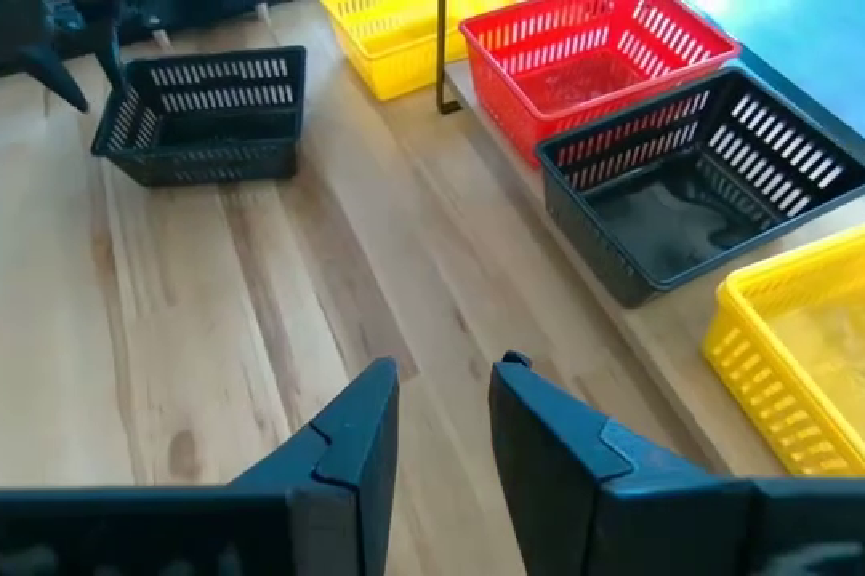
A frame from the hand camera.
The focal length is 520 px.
[request] In this gripper-camera view, which is farther from the fingertips: the yellow basket near (841, 367) or the black basket near (201, 127)?
[reply] the black basket
[request] i want the red basket near (571, 56) where the yellow basket near (841, 367) is. how far left/right, up/down and forward/back in camera terms?
[reply] 9.6cm to the right, then 23.7cm down, then 15.3cm back
